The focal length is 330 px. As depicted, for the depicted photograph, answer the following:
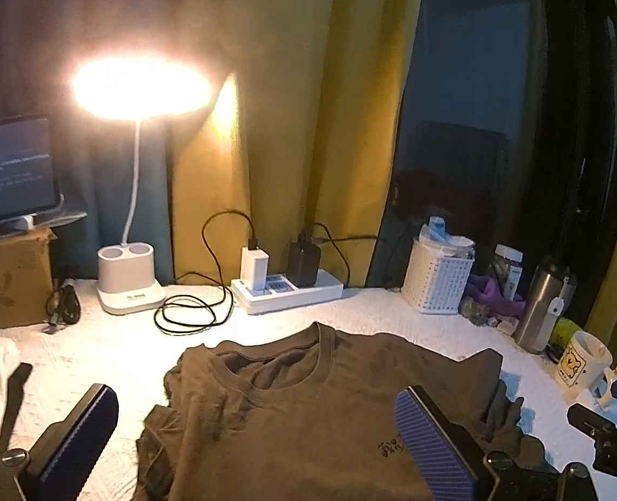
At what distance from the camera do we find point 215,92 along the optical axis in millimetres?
389

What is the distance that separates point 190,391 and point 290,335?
20.1cm

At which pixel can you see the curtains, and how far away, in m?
(276, 143), 0.480 m

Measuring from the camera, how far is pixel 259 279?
1.661 feet

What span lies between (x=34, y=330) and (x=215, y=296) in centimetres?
29.1

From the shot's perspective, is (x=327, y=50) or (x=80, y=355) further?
(x=327, y=50)

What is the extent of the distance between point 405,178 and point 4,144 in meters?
0.682

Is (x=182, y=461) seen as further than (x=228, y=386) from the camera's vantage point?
No

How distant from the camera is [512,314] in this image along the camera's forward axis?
1.910 ft

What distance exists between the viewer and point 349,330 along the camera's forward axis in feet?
1.624

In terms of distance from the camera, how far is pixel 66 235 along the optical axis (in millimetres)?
424

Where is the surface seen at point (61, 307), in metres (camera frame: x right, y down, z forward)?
(-0.342, 0.070, 0.364)

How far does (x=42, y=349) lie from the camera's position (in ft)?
0.981

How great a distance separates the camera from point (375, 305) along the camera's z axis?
0.583 meters

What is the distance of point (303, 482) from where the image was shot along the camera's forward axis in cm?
23.6

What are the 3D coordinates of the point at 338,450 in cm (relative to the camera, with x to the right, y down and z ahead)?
(3.5, 19.1, 27.8)

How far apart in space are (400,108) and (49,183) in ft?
1.680

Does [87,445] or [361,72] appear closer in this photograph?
[87,445]

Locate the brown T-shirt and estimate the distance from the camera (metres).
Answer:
(303,454), 0.267 metres
